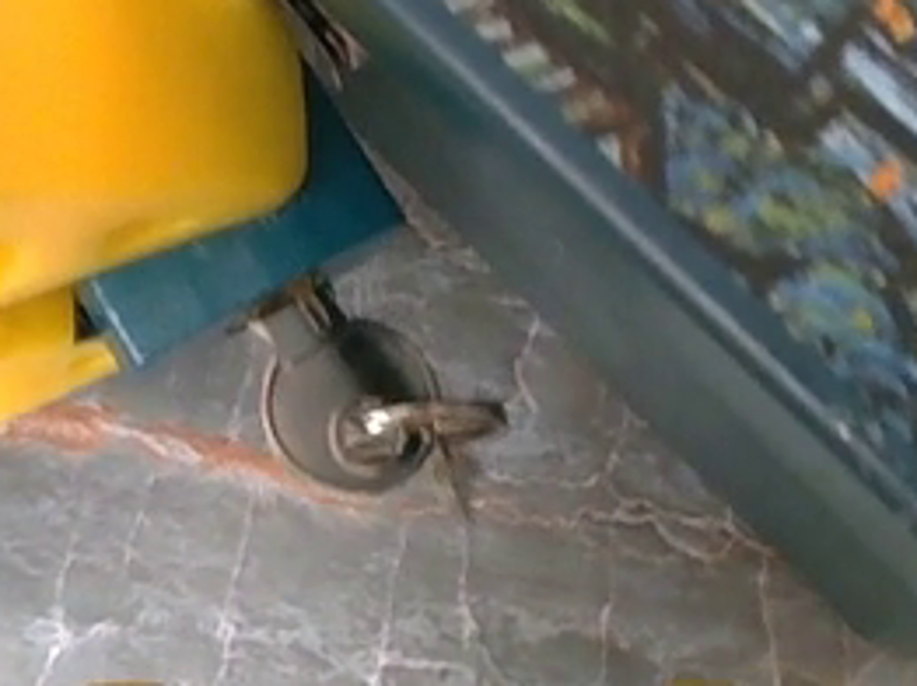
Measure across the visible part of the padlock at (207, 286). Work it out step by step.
True span ≈ 2.5 cm
Opposite edges: (123, 363), (359, 149)
Apparent span = sqrt((359 - 123)^2 + (363 - 149)^2) = 319 px
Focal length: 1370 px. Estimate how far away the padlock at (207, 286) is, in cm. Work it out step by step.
Distance from the camera = focal length * true span / apparent span = 1370 * 2.5 / 319 = 10.7 cm
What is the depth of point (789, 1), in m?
0.082
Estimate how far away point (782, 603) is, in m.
0.150
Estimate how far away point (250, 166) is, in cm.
9.8
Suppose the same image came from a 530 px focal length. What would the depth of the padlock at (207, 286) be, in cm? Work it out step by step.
Distance from the camera = focal length * true span / apparent span = 530 * 2.5 / 319 = 4.2 cm
